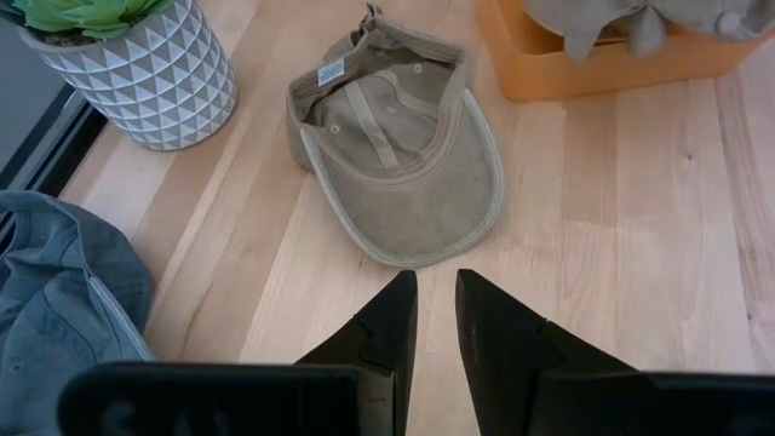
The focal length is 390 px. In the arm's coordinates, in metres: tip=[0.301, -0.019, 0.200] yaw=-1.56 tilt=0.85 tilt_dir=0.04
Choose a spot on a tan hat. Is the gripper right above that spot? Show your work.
Tan hat: at (391, 137)
Spot straight below the gripper: (413, 382)
Error right in the image: about -0.016 m
Error up in the image: about 0.214 m
Image right, in the arm's axes = (cos(yaw), sin(yaw)) = (cos(-1.56), sin(-1.56)) = (0.011, -1.000)
Image up, in the arm's axes = (-sin(yaw), cos(yaw)) = (1.000, 0.011)
Move = error right * image right + error up * image up = -0.016 * (0.011, -1.000) + 0.214 * (1.000, 0.011) = (0.214, 0.018) m
New position = tip + move = (0.301, -0.019) + (0.214, 0.018) = (0.515, -0.001) m
Distance to move = sqrt(0.214^2 + 0.018^2) = 0.215 m
Lined up (within 0.02 m)? 0.215 >= 0.02, so no
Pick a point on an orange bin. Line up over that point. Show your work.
Orange bin: at (539, 74)
Spot straight below the gripper: (413, 382)
Error right in the image: about 0.124 m
Error up in the image: about 0.263 m
Image right, in the arm's axes = (cos(yaw), sin(yaw)) = (cos(-1.56), sin(-1.56)) = (0.011, -1.000)
Image up, in the arm's axes = (-sin(yaw), cos(yaw)) = (1.000, 0.011)
Move = error right * image right + error up * image up = 0.124 * (0.011, -1.000) + 0.263 * (1.000, 0.011) = (0.264, -0.121) m
New position = tip + move = (0.301, -0.019) + (0.264, -0.121) = (0.565, -0.140) m
Distance to move = sqrt(0.264^2 + (-0.121)^2) = 0.290 m
Lined up to begin with (within 0.02 m)? 0.290 >= 0.02, so no
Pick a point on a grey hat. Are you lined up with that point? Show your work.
Grey hat: at (76, 288)
Spot straight below the gripper: (413, 382)
Error right in the image: about -0.270 m
Error up in the image: about 0.067 m
Image right, in the arm's axes = (cos(yaw), sin(yaw)) = (cos(-1.56), sin(-1.56)) = (0.011, -1.000)
Image up, in the arm's axes = (-sin(yaw), cos(yaw)) = (1.000, 0.011)
Move = error right * image right + error up * image up = -0.270 * (0.011, -1.000) + 0.067 * (1.000, 0.011) = (0.064, 0.271) m
New position = tip + move = (0.301, -0.019) + (0.064, 0.271) = (0.365, 0.252) m
Distance to move = sqrt(0.064^2 + 0.271^2) = 0.278 m
Lined up (within 0.02 m)? 0.278 >= 0.02, so no
